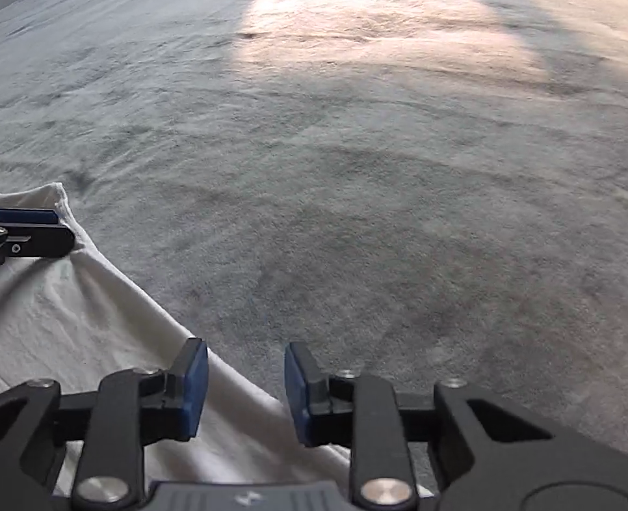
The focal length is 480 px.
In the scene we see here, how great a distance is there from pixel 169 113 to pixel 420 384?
11.01 inches

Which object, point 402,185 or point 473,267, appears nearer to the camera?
point 473,267

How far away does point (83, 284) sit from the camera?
220 millimetres

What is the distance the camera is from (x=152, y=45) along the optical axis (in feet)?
1.555

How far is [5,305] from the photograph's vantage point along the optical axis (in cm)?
21.6

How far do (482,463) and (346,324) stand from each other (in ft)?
0.424

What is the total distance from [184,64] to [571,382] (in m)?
0.406

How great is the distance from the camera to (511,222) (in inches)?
8.50

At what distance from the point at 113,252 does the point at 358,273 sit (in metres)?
0.132

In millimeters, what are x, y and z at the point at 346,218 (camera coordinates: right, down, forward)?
(16, -18, 233)

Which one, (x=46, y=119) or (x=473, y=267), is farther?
(x=46, y=119)

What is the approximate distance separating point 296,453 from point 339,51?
33.3 cm

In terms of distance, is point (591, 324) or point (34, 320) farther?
point (34, 320)

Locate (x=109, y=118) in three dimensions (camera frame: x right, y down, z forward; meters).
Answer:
(-0.166, -0.113, 0.360)

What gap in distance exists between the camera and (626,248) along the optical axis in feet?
0.633

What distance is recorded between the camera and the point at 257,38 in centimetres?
43.5

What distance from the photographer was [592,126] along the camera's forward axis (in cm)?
26.2

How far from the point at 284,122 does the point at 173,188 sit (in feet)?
0.288

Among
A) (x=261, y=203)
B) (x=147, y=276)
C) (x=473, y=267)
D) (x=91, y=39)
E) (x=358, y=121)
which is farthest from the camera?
(x=91, y=39)

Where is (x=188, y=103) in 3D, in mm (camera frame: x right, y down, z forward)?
(-95, -117, 352)

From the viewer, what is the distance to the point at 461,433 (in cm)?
7.3

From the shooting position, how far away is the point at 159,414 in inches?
3.61

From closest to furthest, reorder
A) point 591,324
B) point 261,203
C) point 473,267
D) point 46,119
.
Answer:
point 591,324, point 473,267, point 261,203, point 46,119
